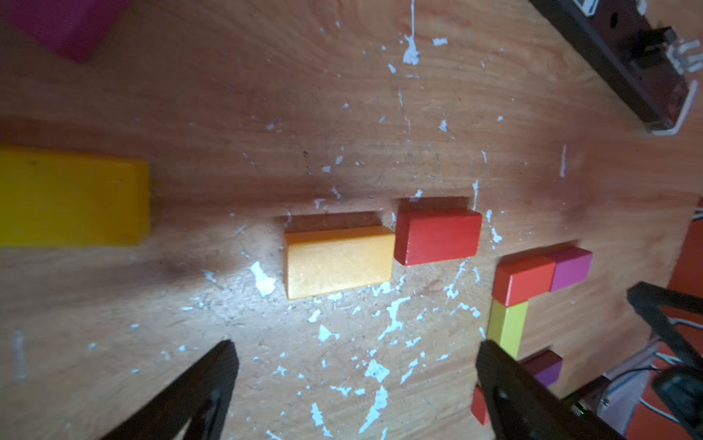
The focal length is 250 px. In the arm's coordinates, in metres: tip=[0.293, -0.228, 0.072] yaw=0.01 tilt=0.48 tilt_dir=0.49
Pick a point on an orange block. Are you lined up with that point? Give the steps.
Orange block: at (339, 260)
Going straight down, the gripper lands at: (324, 298)
Offset right in the picture ≈ 0.008 m
Offset up in the picture ≈ 0.019 m
Picture right, in the arm's axes = (cos(yaw), sin(yaw)) = (cos(0.01), sin(0.01)) = (1.000, 0.010)
Picture up, in the arm's axes = (-sin(yaw), cos(yaw)) = (-0.010, 1.000)
Move = offset right × picture right + offset up × picture up = 0.008 × (1.000, 0.010) + 0.019 × (-0.010, 1.000) = (0.008, 0.019) m
Goal = tip + move = (0.293, -0.228) + (0.008, 0.019) = (0.301, -0.209) m
Distance to move = √(0.008² + 0.019²) = 0.021 m
Lined up (within 0.02 m)? 0.021 ≥ 0.02, so no
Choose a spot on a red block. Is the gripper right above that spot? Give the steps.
Red block: at (438, 237)
Going straight down, the gripper lands at: (324, 298)
Offset right in the picture ≈ 0.075 m
Offset up in the picture ≈ 0.020 m
Picture right, in the arm's axes = (cos(yaw), sin(yaw)) = (cos(0.01), sin(0.01)) = (1.000, 0.010)
Picture up, in the arm's axes = (-sin(yaw), cos(yaw)) = (-0.010, 1.000)
Move = offset right × picture right + offset up × picture up = 0.075 × (1.000, 0.010) + 0.020 × (-0.010, 1.000) = (0.075, 0.021) m
Goal = tip + move = (0.293, -0.228) + (0.075, 0.021) = (0.368, -0.207) m
Distance to move = √(0.075² + 0.021²) = 0.078 m
Lined up (within 0.02 m)? 0.078 ≥ 0.02, so no
